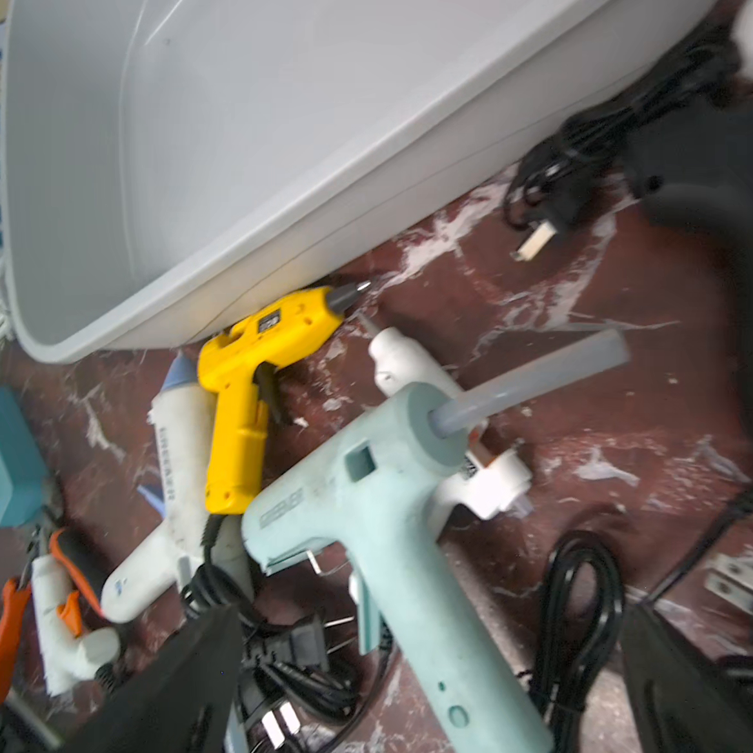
Measured at the fingertips, my distance to the yellow gun at (248, 375) is 21.7 centimetres.
Ignoring sideways offset, the large teal glue gun at (387, 481) is ahead of the fingertips along the approach axis by 7.9 centimetres.
